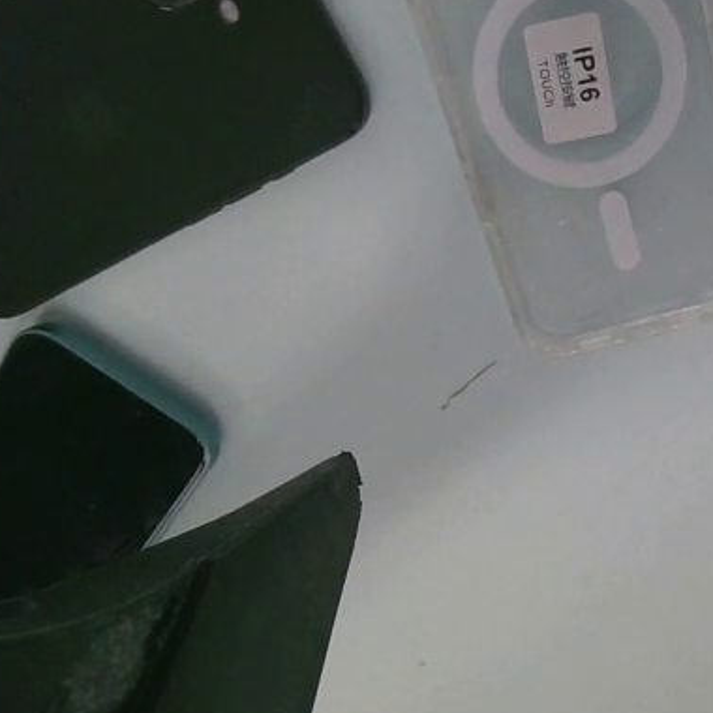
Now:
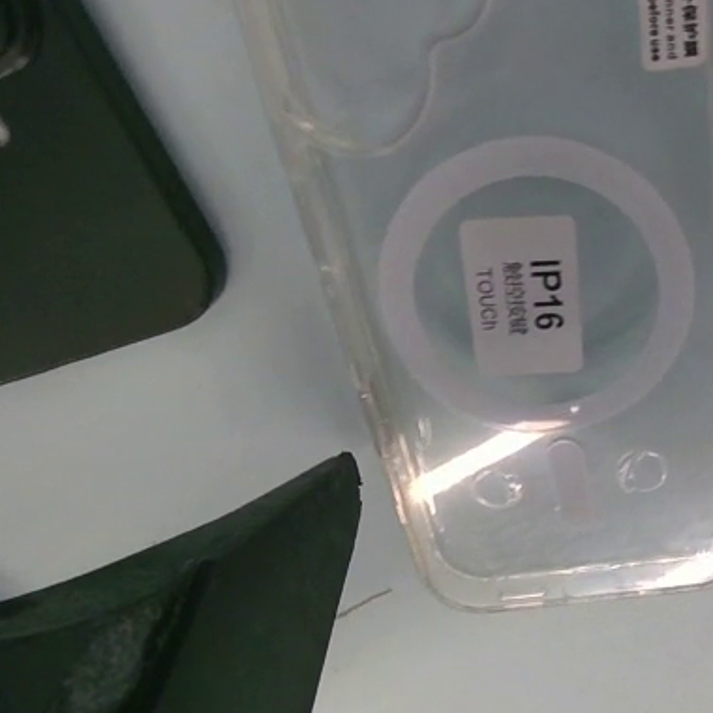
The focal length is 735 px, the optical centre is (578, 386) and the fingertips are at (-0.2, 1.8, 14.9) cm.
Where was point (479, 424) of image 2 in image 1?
[550, 184]
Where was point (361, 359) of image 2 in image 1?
[465, 148]
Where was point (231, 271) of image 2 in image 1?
[378, 90]
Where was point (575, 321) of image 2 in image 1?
[607, 92]
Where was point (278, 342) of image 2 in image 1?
[410, 141]
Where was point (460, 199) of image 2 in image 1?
[522, 12]
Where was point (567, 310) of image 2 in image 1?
[601, 84]
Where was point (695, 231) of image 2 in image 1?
[681, 14]
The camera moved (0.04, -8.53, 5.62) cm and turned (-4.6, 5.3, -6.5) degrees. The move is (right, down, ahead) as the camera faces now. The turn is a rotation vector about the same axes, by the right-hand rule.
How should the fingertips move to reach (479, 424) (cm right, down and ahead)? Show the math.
Same point in image 1: (550, 184)
Lens distortion: small
Corrected for the turn = (550, 184) rotated by (4.6, -5.3, 6.5) degrees = (507, 112)
Parallax in y = 112 − 424 = -312 px
Pixels from centre = 112 − 386 = -274 px
Depth = (focal length × move down − pixels from centre × move ahead) / parallax = (735 × (-8.53) − (-274) × 5.62) / (-312) = (-6269.55 − (-1539.88)) / (-312) = -4729.67 / (-312) = 15.2 cm
Right of the camera = (x − centre x) × depth / focal length = (479 − 578) × 15.2 / 735 = -2.0 cm
Down from the camera = (y − centre y) × depth / focal length = (424 − 386) × 15.2 / 735 = 0.8 cm
From the fingertips = (right, down, depth) − fingertips = (-2.0, 0.8, 15.2) − (-0.2, 1.8, 14.9) = (-1.8, -1.0, 0.3) cm
Would closing now pinch that exact spot? maybe
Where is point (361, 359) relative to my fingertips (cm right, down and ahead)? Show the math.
Same point in image 1: (465, 148)
Lens distortion: small
Corrected for the turn = (465, 148) rotated by (4.6, -5.3, 6.5) degrees = (422, 60)
Parallax in y = 60 − 359 = -299 px
Pixels from centre = 60 − 386 = -326 px
Depth = (focal length × move down − pixels from centre × move ahead) / parallax = (735 × (-8.53) − (-326) × 5.62) / (-299) = (-6269.55 − (-1832.12)) / (-299) = -4437.43 / (-299) = 14.8 cm
Right of the camera = (x − centre x) × depth / focal length = (361 − 578) × 14.8 / 735 = -4.4 cm
Down from the camera = (y − centre y) × depth / focal length = (359 − 386) × 14.8 / 735 = -0.5 cm
From the fingertips = (right, down, depth) − fingertips = (-4.4, -0.5, 14.8) − (-0.2, 1.8, 14.9) = (-4.2, -2.3, -0.1) cm
Would closing now pinch that exact spot? no
